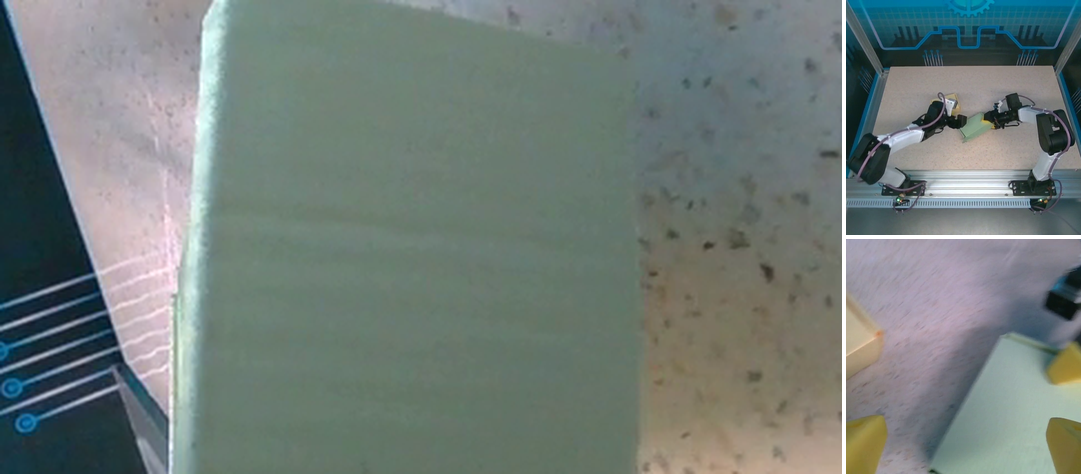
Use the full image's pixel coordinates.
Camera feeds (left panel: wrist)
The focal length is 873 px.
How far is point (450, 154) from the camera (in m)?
0.075
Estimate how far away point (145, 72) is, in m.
0.341
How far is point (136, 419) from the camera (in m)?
0.768
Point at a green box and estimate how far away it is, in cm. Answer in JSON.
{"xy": [407, 259], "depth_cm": 7.2}
